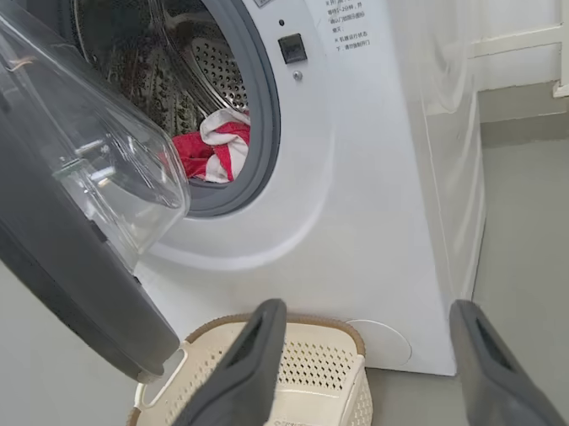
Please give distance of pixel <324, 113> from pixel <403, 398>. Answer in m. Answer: 0.409 metres
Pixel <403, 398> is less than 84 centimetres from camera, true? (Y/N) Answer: Y
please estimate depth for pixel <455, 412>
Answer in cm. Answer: 50.2 centimetres
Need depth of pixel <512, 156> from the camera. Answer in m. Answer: 1.046 metres
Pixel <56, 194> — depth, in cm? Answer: 24.4 centimetres
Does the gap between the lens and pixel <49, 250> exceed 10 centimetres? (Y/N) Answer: Y
